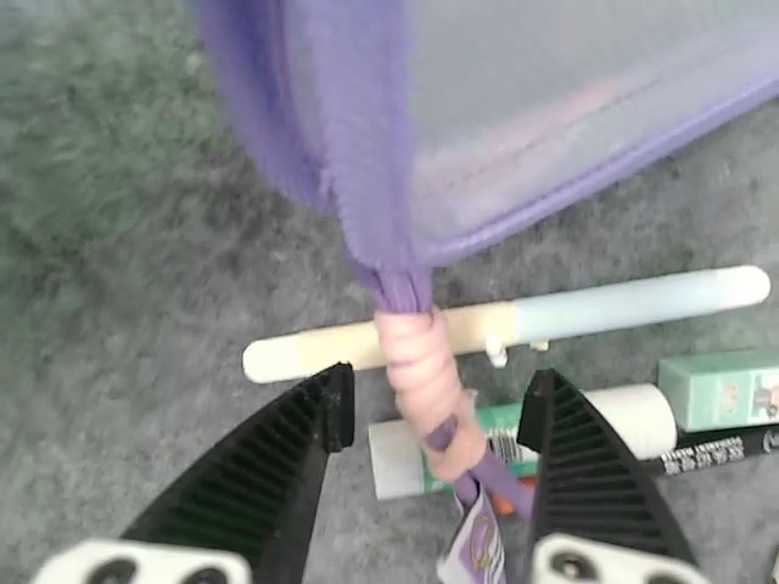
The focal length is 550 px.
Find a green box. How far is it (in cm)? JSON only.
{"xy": [715, 389], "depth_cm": 16.4}
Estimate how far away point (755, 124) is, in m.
0.159
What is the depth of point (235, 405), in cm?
16.3
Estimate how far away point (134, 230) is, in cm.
15.0
